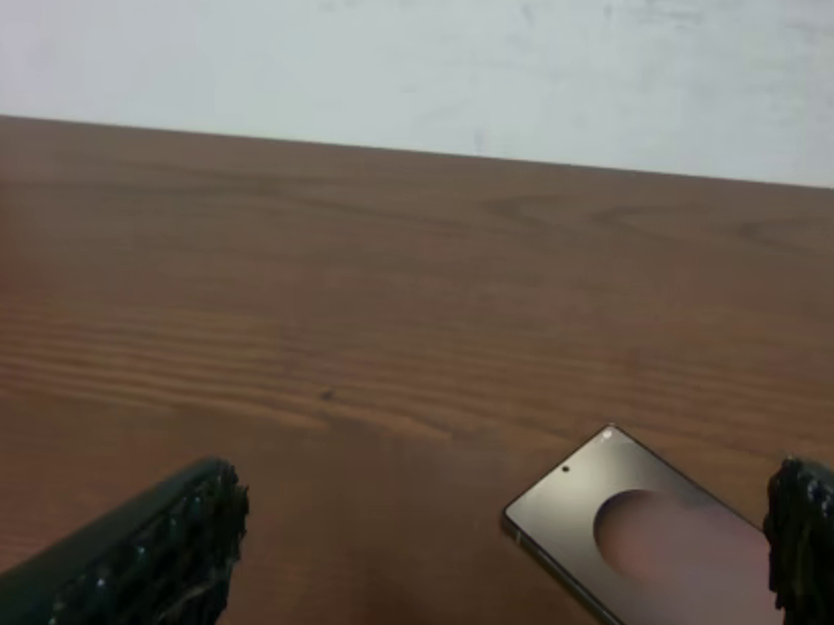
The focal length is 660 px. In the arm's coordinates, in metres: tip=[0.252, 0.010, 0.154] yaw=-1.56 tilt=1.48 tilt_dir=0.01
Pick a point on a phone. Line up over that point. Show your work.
Phone: pixel (656, 555)
Where the gripper would land: below the picture
Offset right in the picture ≈ 0.070 m
Offset up in the picture ≈ 0.101 m
Picture right, in the arm's axes = (cos(yaw), sin(yaw)) = (cos(-1.56), sin(-1.56)) = (0.011, -1.000)
Picture up, in the arm's axes = (-sin(yaw), cos(yaw)) = (1.000, 0.011)
Move = offset right · picture right + offset up · picture up = 0.070 · (0.011, -1.000) + 0.101 · (1.000, 0.011) = (0.102, -0.069) m
Goal = tip + move = (0.252, 0.010) + (0.102, -0.069) = (0.354, -0.059) m
Length of the move = √(0.102² + (-0.069)²) = 0.123 m
Lined up to begin with (within 0.02 m)? 0.123 ≥ 0.02, so no
